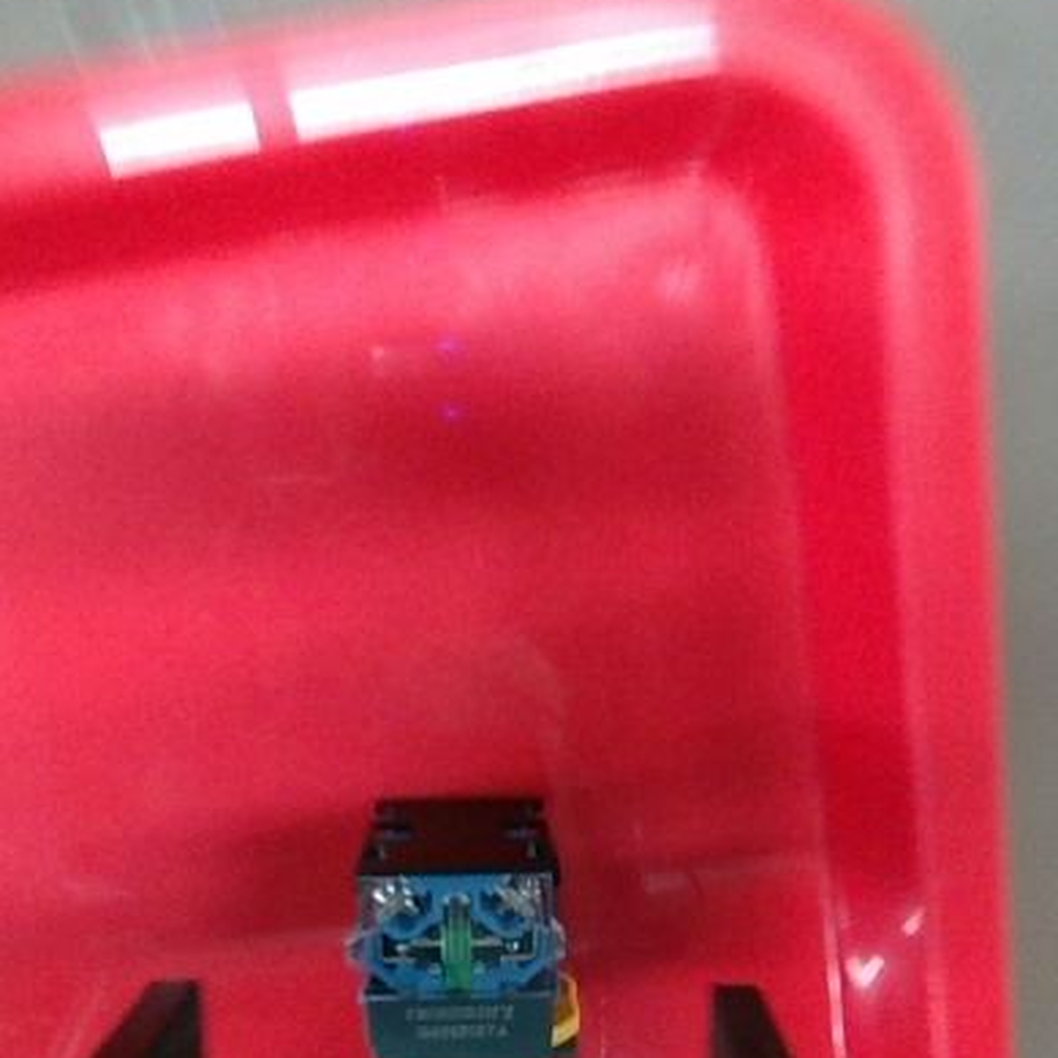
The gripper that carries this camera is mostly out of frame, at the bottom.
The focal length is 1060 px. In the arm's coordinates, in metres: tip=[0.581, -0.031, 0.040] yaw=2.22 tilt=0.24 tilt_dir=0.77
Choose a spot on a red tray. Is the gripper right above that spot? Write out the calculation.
Red tray: pixel (183, 455)
Spot straight below the gripper: (458, 972)
Offset right in the picture ≈ -0.046 m
Offset up in the picture ≈ 0.082 m
Picture right, in the arm's axes = (cos(yaw), sin(yaw)) = (cos(2.22), sin(2.22)) = (-0.605, 0.797)
Picture up, in the arm's axes = (-sin(yaw), cos(yaw)) = (-0.797, -0.605)
Move = offset right × picture right + offset up × picture up = -0.046 × (-0.605, 0.797) + 0.082 × (-0.797, -0.605) = (-0.038, -0.086) m
New position = tip + move = (0.581, -0.031) + (-0.038, -0.086) = (0.543, -0.117) m
Distance to move = √((-0.038)² + (-0.086)²) = 0.094 m
Lined up (within 0.02 m)? 0.094 ≥ 0.02, so no
